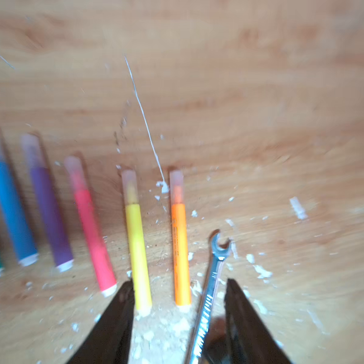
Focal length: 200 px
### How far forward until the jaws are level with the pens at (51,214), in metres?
about 0.103 m

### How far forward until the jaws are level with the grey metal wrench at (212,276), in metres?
about 0.088 m

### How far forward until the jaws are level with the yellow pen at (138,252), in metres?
about 0.090 m

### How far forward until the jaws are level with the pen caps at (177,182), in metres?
about 0.146 m

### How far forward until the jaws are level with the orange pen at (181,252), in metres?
about 0.096 m

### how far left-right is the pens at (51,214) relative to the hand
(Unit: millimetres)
120 mm left

